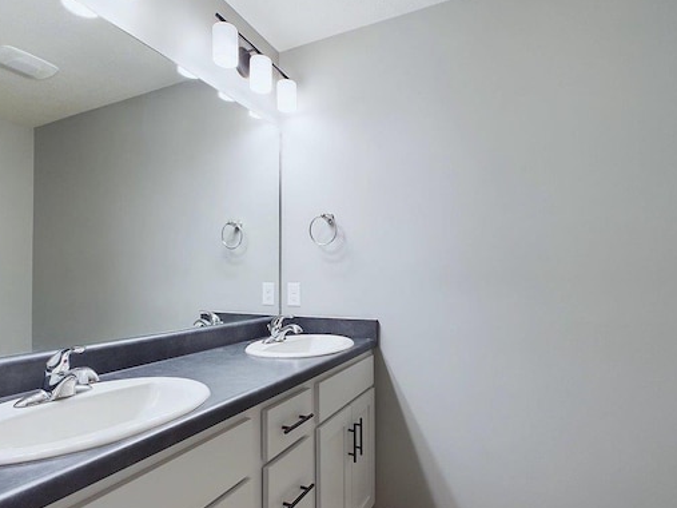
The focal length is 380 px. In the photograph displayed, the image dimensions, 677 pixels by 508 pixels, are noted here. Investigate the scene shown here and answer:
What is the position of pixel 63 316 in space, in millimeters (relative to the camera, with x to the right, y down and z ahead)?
(-804, 185, 1126)

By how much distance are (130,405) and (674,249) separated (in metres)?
1.85

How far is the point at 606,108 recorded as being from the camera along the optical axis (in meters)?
1.49

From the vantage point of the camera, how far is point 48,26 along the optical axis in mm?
1141

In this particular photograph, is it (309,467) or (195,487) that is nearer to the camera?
(195,487)

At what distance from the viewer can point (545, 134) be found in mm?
1577

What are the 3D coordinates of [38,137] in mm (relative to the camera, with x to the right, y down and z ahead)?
(-821, -315, 1089)

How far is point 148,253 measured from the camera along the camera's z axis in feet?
4.71

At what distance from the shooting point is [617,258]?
1.43 meters

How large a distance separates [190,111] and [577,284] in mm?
1708

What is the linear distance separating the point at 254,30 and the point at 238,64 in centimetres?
24

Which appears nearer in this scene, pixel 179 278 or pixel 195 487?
pixel 195 487

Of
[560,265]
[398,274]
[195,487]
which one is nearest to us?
[195,487]

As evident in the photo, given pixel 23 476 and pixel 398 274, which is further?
pixel 398 274

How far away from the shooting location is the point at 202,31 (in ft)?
5.47

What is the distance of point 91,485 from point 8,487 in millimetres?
116

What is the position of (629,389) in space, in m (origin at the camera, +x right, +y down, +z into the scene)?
(1.09, 0.51, 1.39)

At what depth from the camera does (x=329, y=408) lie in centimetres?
136

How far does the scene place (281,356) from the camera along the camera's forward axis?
4.54ft

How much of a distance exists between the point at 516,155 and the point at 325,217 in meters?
0.89

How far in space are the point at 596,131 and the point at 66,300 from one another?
75.8 inches

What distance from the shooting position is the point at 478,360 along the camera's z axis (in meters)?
1.62

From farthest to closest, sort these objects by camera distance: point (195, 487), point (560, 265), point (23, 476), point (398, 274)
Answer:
point (398, 274)
point (560, 265)
point (195, 487)
point (23, 476)
